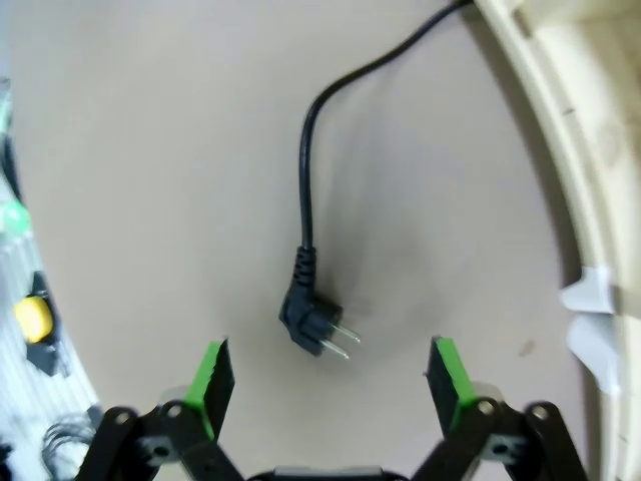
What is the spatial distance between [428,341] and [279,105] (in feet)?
0.644

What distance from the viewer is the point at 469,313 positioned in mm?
244

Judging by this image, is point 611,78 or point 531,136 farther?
point 531,136

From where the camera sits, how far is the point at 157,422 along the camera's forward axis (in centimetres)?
9.5

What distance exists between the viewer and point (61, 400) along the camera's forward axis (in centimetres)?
41.9

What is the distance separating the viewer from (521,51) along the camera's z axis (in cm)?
18.0

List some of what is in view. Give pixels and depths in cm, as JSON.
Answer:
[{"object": "plug", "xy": [313, 325], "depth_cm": 22.1}]

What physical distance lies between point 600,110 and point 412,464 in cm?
29.4

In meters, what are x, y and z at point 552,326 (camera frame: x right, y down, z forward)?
(0.183, 0.062, 0.242)

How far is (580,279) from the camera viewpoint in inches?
9.37

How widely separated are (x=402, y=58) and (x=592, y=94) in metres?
0.135

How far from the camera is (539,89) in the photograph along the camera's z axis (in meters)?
0.182

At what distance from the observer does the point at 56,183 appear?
0.247 m

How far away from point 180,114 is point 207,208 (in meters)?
0.074

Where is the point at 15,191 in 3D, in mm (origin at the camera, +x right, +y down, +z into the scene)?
(-423, -77, 368)

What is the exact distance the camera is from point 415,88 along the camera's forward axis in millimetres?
233
